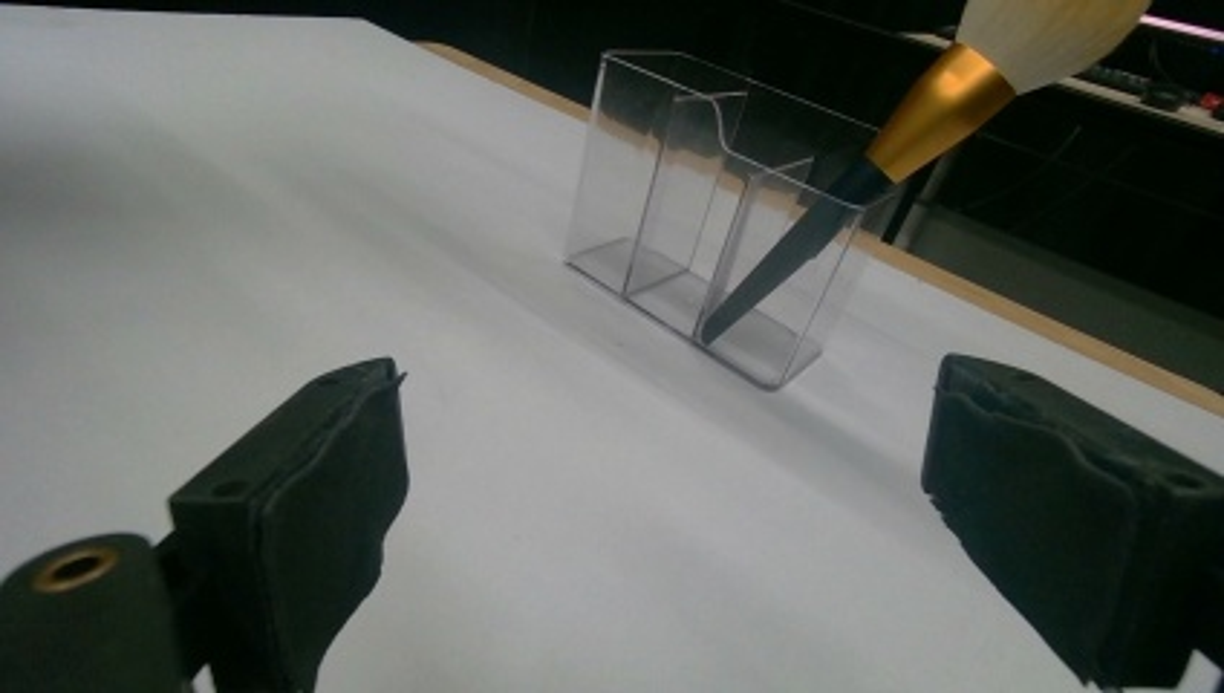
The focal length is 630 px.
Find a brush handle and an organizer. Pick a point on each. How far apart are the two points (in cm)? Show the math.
Brush handle: pixel (861, 183), depth ≈ 23.4 cm
Organizer: pixel (717, 154), depth ≈ 24.0 cm
Gap across the image ≈ 5.5 cm
Depth gap = 24.0 - 23.4 = 0.6 cm
Distance = √(gap across the image² + depth gap²) = √(5.5² + 0.6²) = 5.5 cm
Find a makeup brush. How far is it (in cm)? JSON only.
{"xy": [1032, 41], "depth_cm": 19.5}
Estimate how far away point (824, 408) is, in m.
0.266
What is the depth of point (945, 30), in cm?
128.0
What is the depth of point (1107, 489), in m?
0.063
